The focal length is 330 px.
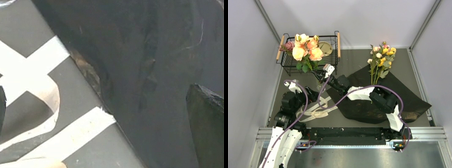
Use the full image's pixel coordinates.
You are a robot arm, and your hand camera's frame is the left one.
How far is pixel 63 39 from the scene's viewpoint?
13.55 inches

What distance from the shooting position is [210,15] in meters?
0.487

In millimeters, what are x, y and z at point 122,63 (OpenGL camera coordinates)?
(12, 24, -386)

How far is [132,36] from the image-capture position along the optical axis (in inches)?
15.67

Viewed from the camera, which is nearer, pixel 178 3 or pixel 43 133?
pixel 43 133

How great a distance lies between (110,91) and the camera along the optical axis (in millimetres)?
373

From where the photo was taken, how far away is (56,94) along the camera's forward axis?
12.47 inches

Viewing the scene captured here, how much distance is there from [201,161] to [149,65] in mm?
281

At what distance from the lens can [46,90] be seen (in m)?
0.323

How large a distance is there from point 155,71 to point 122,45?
0.190ft

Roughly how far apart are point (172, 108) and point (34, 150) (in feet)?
0.614

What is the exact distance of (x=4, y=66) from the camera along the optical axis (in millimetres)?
303

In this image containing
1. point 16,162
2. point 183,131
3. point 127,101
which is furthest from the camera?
point 183,131

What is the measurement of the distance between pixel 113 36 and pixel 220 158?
28.2cm

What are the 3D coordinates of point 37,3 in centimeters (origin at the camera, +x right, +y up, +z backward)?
(-7.7, 8.3, -33.0)

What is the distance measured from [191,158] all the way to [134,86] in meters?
0.124

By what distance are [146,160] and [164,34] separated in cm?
15.9

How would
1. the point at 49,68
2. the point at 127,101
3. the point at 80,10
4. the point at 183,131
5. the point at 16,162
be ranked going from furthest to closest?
the point at 183,131 > the point at 127,101 > the point at 80,10 > the point at 49,68 > the point at 16,162

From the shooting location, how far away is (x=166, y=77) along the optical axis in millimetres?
424

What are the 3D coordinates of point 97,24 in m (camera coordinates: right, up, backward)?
(-0.017, 0.068, -0.371)

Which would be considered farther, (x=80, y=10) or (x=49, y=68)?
(x=80, y=10)

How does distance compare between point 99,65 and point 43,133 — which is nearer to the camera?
point 43,133

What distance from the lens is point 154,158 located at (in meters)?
0.400
